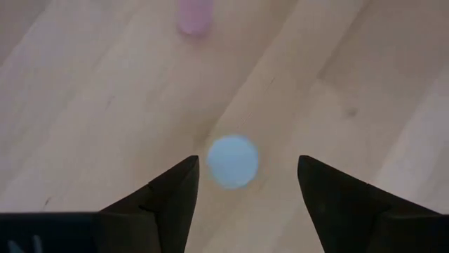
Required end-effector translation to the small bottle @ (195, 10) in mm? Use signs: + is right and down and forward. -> -34, -81, 93
